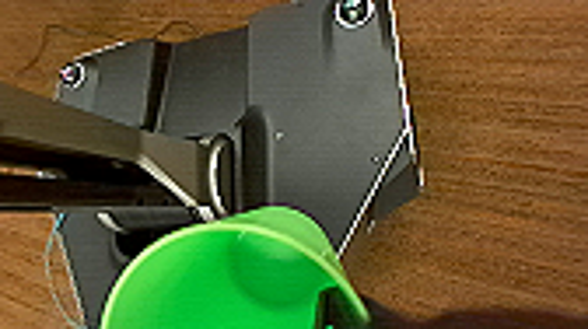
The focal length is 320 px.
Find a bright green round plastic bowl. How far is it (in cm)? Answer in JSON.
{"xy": [236, 274], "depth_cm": 18.7}
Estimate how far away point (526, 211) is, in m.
0.615
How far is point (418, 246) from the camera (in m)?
0.657
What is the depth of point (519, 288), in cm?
60.1
